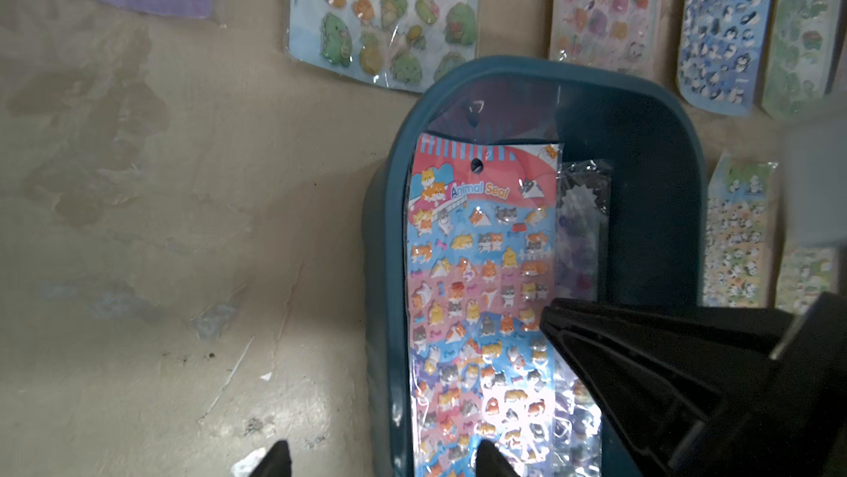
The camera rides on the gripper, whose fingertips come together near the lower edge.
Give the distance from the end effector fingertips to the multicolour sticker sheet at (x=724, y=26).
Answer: 37.9 centimetres
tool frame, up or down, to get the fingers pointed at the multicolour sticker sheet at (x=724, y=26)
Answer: up
